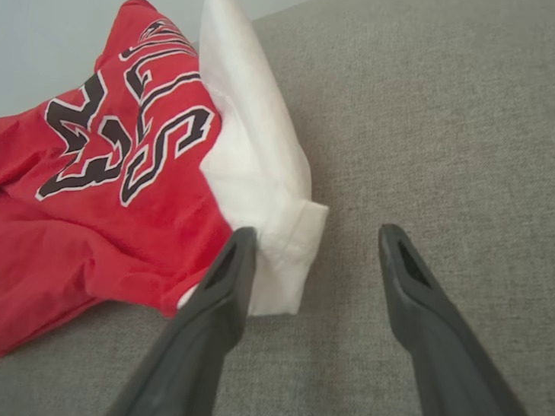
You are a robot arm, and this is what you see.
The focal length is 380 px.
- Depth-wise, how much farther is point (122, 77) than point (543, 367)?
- 5.0 inches.
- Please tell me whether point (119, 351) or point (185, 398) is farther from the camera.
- Point (119, 351).
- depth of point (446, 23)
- 8.1 inches.
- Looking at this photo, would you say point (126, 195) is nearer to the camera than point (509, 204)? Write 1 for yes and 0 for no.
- 0
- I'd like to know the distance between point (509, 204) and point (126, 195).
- 6.6 inches.
